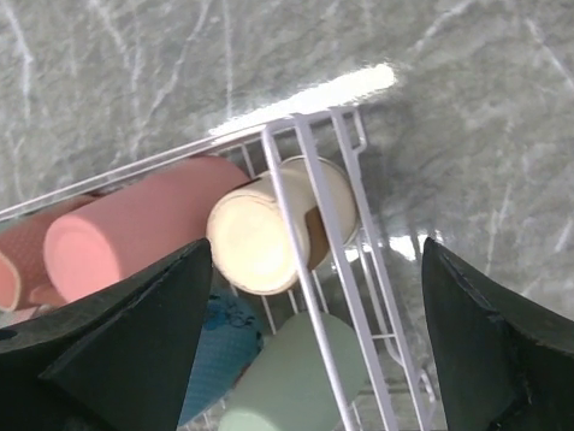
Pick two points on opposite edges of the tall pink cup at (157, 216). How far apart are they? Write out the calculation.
Physical size ≈ 14.3 cm
Edges: (47, 269), (245, 175)
Size in the image = √((245 - 47)² + (269 - 175)²) = 219 px
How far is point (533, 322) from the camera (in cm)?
8.3
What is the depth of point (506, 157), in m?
0.332
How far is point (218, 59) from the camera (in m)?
0.403
